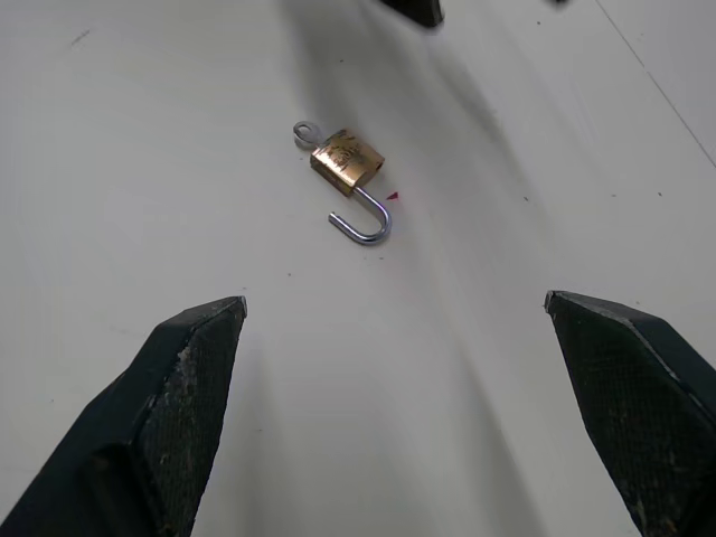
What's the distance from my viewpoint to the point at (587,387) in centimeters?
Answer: 8.6 centimeters
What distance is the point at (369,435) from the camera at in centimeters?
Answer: 14.8 centimeters
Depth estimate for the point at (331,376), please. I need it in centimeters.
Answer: 15.2 centimeters
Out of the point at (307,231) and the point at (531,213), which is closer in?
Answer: the point at (307,231)
